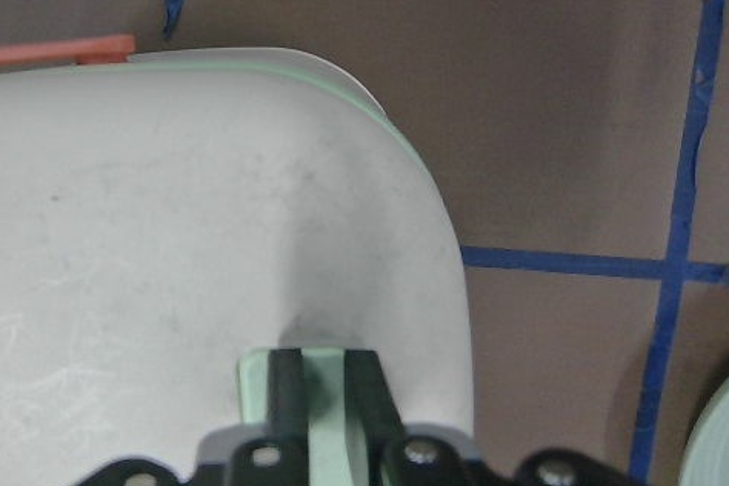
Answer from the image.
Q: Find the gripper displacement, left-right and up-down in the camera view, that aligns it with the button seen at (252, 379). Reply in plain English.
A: Lining up the fingers on the button seen at (252, 379) means moving them 1.6 centimetres left and 0.3 centimetres up.
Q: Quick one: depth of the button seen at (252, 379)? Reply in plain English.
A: The button seen at (252, 379) appears at a camera distance of 16.2 centimetres.
